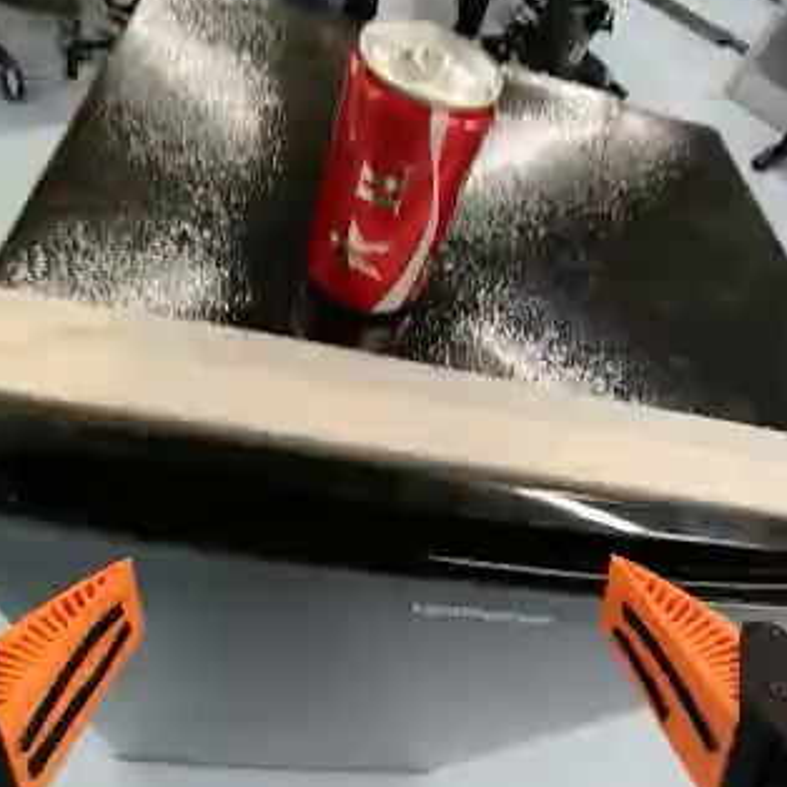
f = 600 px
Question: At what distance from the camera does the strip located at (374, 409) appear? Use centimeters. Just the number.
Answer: 24.8

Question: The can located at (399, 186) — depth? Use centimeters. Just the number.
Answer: 23.0

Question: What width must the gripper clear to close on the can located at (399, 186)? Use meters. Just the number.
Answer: 0.056

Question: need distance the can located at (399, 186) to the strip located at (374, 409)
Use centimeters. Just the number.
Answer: 8.7

